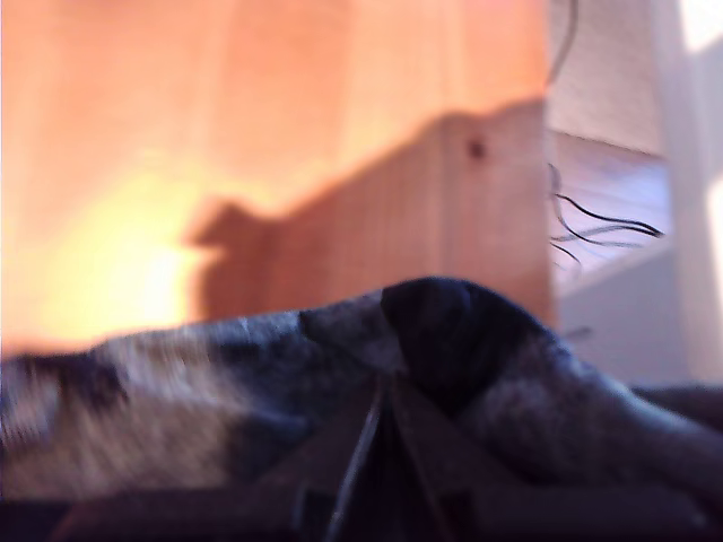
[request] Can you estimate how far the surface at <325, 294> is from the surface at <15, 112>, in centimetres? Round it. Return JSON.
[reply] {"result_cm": 10}
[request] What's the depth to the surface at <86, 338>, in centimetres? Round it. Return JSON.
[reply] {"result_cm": 13}
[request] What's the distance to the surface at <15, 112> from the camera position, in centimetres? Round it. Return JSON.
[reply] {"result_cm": 14}
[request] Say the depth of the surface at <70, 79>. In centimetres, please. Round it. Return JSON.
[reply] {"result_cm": 15}
